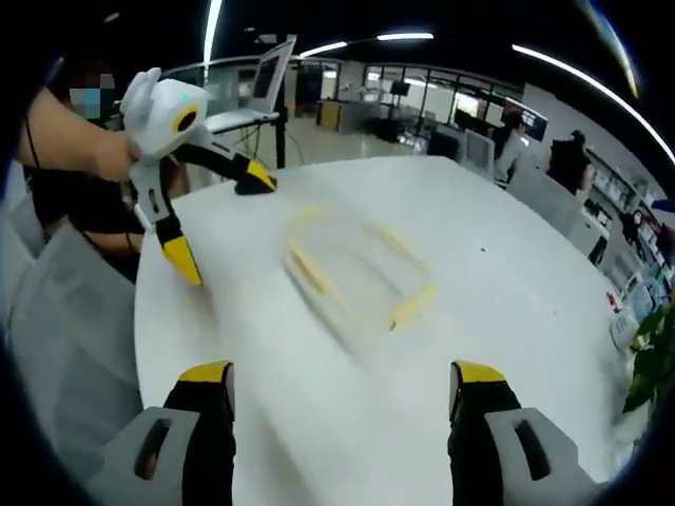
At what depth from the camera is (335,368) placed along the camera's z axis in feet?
0.681

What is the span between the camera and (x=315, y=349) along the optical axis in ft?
0.726

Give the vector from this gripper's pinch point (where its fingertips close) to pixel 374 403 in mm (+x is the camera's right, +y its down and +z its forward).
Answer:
(22, 84, 55)

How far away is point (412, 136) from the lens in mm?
4353

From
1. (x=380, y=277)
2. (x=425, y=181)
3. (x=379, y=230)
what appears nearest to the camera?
(x=380, y=277)

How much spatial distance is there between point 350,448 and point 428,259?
11.58 inches

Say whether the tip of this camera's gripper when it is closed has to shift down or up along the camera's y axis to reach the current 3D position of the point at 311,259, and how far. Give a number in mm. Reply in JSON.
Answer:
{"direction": "up", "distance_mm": 54}

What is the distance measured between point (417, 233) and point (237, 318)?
1.088 feet

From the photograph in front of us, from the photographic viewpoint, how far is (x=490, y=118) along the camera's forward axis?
335.3 cm

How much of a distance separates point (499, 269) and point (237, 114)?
0.862 m

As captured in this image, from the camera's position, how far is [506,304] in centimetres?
28.5

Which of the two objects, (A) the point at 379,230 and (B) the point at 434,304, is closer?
(B) the point at 434,304

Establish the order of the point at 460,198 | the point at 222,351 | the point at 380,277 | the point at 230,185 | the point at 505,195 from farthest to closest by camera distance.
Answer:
the point at 505,195
the point at 460,198
the point at 230,185
the point at 380,277
the point at 222,351

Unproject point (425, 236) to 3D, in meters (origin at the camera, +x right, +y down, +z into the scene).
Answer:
(0.158, -0.042, 0.396)

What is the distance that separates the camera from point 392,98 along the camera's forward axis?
4.227m

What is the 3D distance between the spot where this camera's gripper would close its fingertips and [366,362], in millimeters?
103

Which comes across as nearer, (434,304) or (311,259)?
(434,304)

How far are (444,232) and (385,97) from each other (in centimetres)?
564.1

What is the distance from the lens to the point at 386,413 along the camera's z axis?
174mm

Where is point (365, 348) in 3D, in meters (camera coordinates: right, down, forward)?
(0.026, 0.097, 0.227)

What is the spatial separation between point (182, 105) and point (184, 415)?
8.35 inches

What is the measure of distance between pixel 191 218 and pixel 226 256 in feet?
0.542

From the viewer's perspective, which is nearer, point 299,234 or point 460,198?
point 299,234

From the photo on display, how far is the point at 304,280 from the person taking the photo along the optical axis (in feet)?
0.949

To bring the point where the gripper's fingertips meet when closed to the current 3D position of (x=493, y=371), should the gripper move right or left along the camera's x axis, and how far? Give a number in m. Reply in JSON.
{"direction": "right", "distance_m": 0.061}

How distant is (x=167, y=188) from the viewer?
0.188 meters

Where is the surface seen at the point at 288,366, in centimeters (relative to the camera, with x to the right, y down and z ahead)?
(-5.3, 10.9, 20.3)
